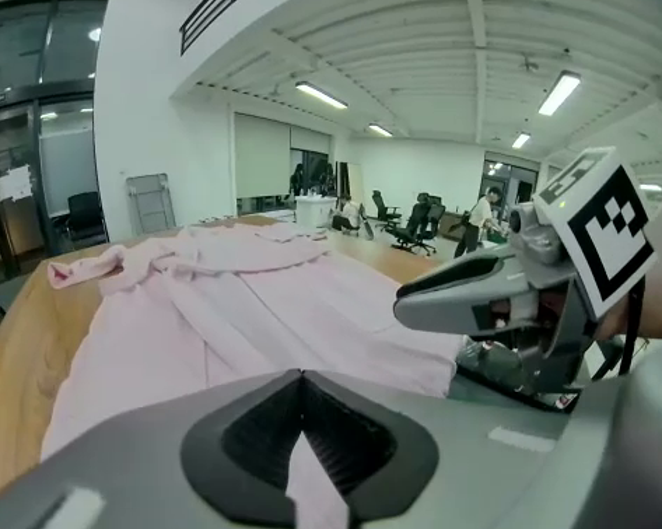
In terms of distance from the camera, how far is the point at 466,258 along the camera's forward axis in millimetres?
186

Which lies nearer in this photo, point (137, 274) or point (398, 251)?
point (137, 274)

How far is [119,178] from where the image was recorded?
209.9 cm

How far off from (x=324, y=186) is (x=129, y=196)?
15.509 feet

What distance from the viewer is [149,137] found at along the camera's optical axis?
226.8 cm

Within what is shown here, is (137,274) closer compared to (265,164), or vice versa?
(137,274)

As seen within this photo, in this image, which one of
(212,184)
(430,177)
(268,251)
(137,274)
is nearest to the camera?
(137,274)

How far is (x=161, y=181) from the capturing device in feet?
8.536

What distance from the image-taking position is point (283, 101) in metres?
3.874

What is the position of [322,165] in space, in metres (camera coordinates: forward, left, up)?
(6.088, 0.198, 2.989)

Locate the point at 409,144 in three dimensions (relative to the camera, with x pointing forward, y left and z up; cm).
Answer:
(562.6, -234.2, 343.6)

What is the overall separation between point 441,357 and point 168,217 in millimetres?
3878

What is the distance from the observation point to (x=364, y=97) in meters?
3.380

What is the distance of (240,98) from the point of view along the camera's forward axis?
327.8 centimetres

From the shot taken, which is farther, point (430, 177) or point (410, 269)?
point (430, 177)

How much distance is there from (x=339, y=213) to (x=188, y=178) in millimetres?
3306

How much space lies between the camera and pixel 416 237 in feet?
12.410

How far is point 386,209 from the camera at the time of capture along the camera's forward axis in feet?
18.756

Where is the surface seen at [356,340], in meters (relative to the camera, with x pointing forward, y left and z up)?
(0.279, -0.036, -0.103)

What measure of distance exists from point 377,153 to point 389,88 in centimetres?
325.5

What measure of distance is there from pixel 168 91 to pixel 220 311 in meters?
4.200

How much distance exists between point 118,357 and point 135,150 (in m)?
3.821

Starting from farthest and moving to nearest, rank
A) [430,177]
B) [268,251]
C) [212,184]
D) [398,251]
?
[430,177] → [212,184] → [398,251] → [268,251]
